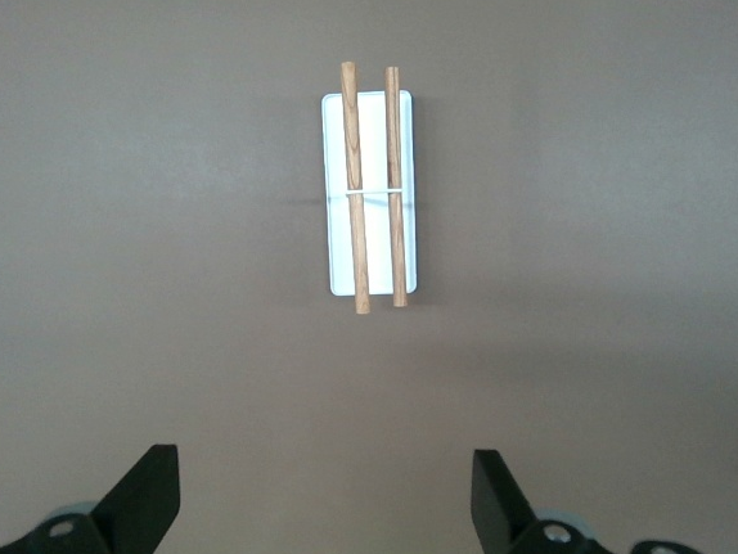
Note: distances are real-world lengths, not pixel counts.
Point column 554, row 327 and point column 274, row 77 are 0.461 meters apart.
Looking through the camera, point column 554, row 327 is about 0.632 meters away.
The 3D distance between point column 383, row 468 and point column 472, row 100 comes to 0.478 meters.
